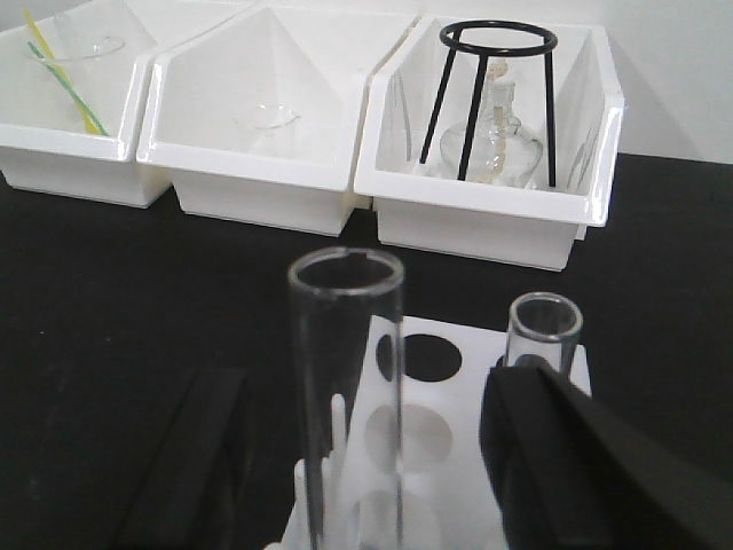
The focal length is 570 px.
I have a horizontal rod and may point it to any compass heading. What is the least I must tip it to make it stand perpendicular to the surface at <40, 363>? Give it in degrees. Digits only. 90
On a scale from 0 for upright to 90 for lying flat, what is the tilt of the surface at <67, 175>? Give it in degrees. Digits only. 11
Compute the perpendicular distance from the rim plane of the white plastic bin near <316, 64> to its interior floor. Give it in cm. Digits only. 10.7
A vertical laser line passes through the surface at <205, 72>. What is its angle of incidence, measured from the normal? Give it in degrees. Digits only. 83
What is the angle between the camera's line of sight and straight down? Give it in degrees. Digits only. 53
